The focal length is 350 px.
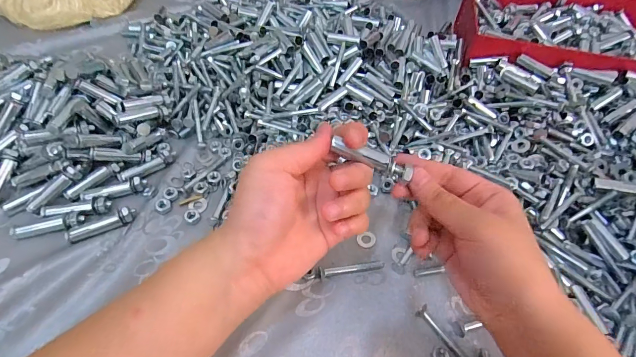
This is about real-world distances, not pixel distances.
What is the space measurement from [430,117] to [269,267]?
269mm

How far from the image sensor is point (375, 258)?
301 millimetres

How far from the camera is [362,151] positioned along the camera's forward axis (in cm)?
22.5

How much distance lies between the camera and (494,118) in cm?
37.9

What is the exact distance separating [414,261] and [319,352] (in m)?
0.11

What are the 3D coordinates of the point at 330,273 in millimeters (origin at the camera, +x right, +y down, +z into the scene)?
(10, 78, 290)

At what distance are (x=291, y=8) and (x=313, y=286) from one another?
1.220ft

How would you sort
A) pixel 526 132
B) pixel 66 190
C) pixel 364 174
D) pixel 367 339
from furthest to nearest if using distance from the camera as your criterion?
pixel 526 132 → pixel 66 190 → pixel 367 339 → pixel 364 174

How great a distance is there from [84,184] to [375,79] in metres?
0.31

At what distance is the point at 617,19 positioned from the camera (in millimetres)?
478

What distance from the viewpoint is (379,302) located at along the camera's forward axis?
0.916ft

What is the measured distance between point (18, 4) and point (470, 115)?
0.60m

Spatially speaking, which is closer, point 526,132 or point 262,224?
point 262,224

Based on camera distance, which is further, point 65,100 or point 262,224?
point 65,100

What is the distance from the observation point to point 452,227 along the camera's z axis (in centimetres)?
21.5

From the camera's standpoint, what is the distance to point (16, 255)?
289mm

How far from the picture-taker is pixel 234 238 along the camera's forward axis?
188mm

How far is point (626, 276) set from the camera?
29.2 centimetres

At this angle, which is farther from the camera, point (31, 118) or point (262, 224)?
point (31, 118)

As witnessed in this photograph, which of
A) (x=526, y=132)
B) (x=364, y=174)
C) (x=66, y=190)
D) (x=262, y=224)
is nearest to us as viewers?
(x=262, y=224)

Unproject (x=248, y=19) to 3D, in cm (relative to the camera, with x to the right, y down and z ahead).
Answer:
(-8.7, -20.1, 44.7)

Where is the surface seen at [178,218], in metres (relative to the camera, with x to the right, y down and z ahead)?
(-0.126, 0.036, 0.319)
